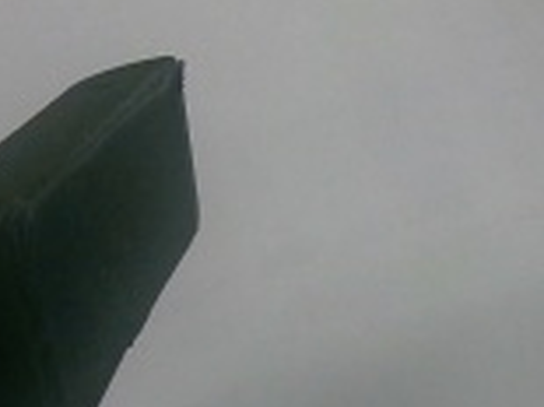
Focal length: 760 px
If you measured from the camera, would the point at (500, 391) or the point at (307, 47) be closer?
The point at (500, 391).
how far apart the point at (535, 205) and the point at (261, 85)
99 millimetres.
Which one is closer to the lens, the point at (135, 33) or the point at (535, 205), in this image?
The point at (535, 205).
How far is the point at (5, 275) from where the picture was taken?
71 millimetres.
